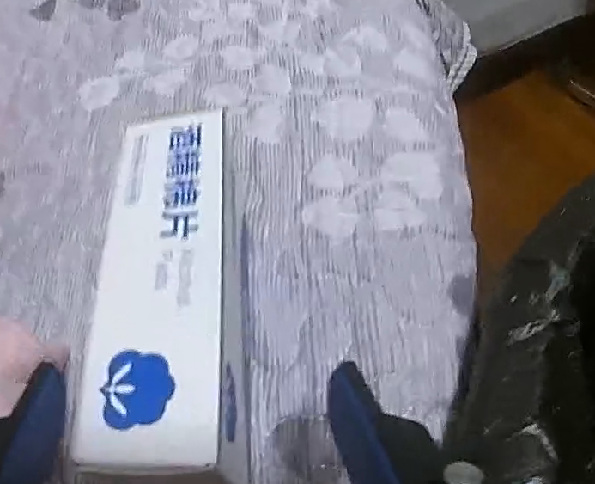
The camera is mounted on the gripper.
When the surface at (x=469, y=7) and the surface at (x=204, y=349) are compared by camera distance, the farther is the surface at (x=469, y=7).
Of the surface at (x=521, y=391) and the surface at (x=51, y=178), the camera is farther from the surface at (x=51, y=178).
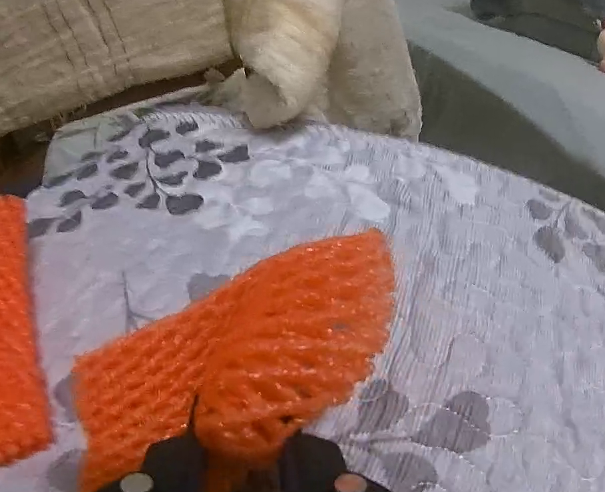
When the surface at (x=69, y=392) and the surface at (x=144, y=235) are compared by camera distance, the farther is the surface at (x=144, y=235).
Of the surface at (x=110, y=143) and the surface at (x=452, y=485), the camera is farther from the surface at (x=110, y=143).
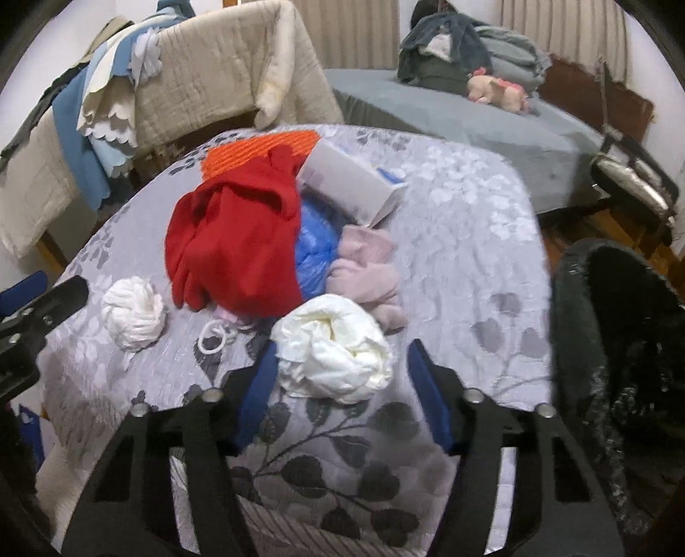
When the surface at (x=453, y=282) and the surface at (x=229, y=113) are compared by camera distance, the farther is the surface at (x=229, y=113).
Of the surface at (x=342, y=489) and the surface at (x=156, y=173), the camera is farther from the surface at (x=156, y=173).
